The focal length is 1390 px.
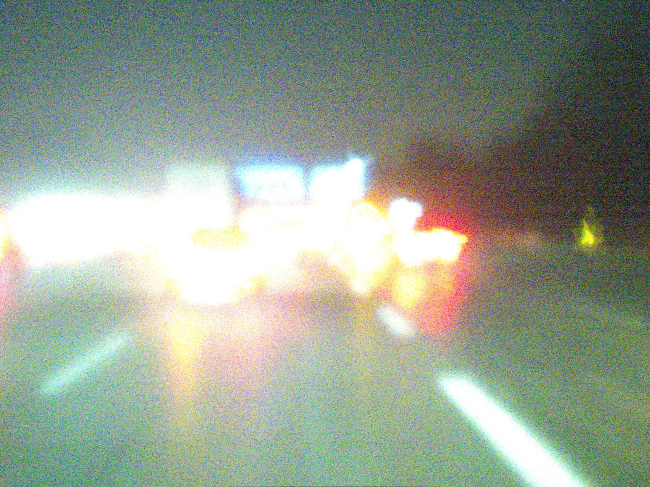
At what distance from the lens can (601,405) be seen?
12.0 m

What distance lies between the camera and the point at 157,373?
1384 cm

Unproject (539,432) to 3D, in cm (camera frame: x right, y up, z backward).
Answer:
(155, -136, -1007)

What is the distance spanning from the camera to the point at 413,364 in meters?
15.2

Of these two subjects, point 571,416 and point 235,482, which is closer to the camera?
point 235,482

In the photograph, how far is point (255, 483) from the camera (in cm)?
822

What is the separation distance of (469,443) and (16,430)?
3.30 metres

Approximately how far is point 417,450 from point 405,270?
109 feet

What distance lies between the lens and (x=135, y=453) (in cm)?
917

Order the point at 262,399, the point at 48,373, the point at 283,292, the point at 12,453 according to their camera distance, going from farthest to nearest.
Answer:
the point at 283,292
the point at 48,373
the point at 262,399
the point at 12,453

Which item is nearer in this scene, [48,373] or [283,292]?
[48,373]

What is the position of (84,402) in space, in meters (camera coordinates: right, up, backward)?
(-2.03, -1.34, -11.77)

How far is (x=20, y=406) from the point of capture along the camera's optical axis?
11.7 metres

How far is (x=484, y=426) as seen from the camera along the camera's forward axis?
10621 mm

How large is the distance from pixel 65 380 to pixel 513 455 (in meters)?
5.33

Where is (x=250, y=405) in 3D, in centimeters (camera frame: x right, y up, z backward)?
(-63, -136, -1173)

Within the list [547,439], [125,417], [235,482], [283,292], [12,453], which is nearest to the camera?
[235,482]

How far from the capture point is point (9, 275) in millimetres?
31258

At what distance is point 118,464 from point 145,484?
0.76 meters

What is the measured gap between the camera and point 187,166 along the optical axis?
56843 mm

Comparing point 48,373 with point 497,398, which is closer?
point 497,398

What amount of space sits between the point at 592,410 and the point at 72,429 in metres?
4.28

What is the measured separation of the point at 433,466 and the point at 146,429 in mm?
2506
